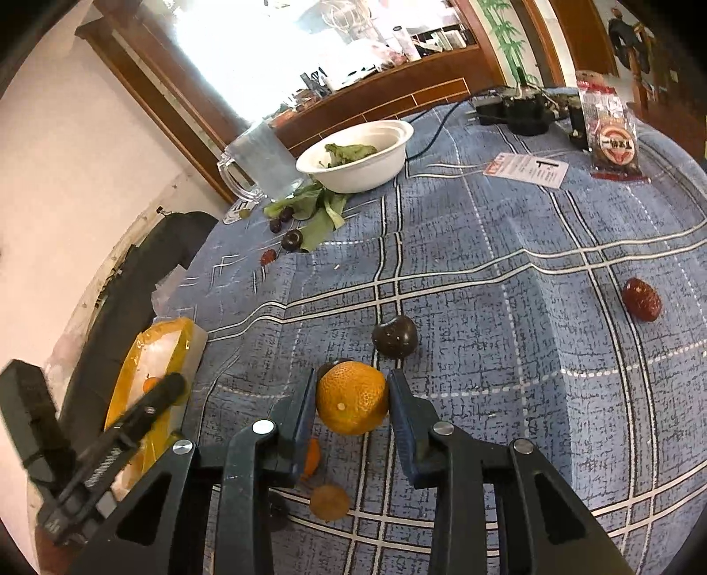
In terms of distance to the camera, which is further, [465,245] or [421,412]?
[465,245]

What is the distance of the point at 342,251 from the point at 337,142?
7.72 inches

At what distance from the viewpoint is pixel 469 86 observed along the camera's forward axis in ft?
2.096

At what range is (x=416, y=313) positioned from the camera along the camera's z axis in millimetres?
176

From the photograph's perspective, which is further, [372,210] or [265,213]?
[265,213]

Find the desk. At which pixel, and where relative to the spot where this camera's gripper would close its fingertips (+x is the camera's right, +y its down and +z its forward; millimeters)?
(508, 310), offset (93, -34, 12)

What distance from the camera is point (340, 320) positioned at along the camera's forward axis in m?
0.206

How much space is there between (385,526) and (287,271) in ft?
0.756

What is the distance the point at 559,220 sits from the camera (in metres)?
0.151

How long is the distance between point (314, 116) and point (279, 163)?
0.700 meters

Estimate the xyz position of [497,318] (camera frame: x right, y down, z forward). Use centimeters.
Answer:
(8.7, 0.8, 14.3)

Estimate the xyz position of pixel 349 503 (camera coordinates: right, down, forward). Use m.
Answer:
(0.000, 0.102, 0.113)

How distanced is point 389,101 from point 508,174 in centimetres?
80.9

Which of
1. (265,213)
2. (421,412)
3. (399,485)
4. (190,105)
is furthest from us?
(190,105)

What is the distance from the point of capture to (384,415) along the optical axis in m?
0.109

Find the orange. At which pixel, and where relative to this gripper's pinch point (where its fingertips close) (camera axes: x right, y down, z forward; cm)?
(352, 397), offset (0.0, 0.1, -2.2)

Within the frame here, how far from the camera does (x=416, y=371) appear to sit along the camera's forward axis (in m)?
0.152

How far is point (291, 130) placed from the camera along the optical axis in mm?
931

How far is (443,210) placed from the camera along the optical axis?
221 mm
